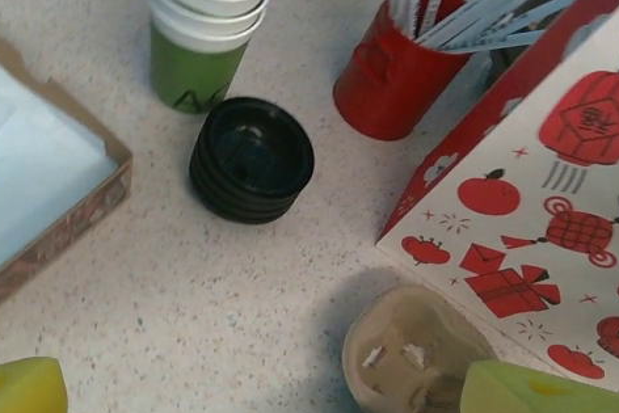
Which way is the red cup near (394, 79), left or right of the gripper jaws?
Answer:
Right
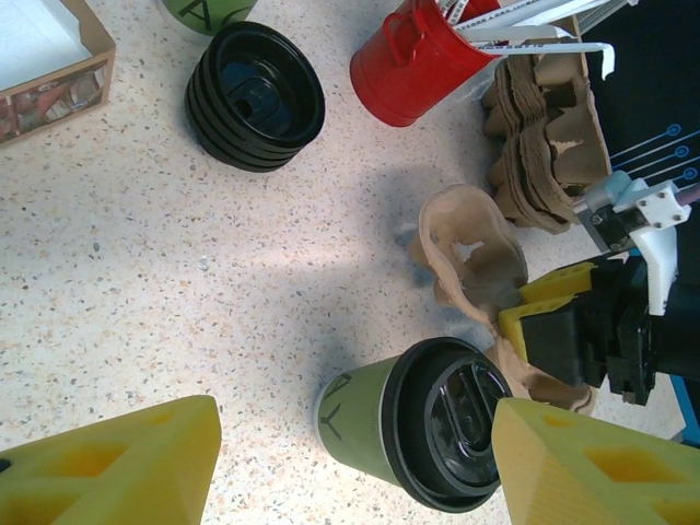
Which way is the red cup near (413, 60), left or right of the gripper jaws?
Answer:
Right
